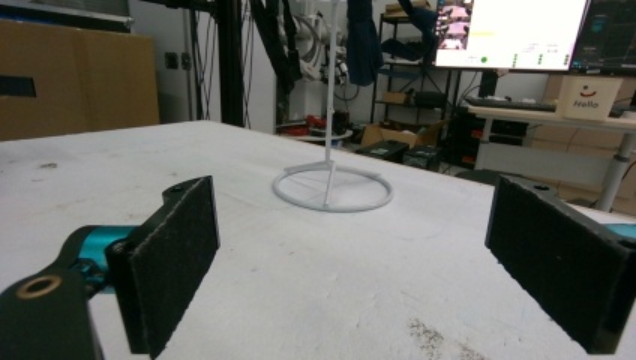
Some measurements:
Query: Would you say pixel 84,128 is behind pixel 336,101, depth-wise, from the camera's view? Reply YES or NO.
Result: NO
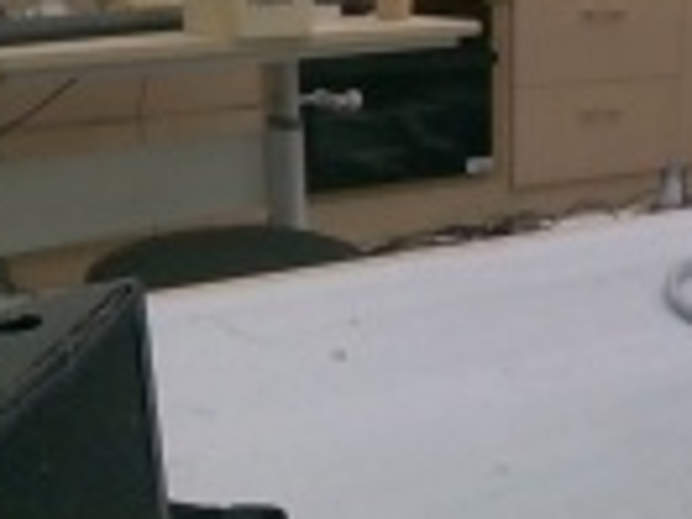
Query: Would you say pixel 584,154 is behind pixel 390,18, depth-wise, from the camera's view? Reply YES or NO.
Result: YES
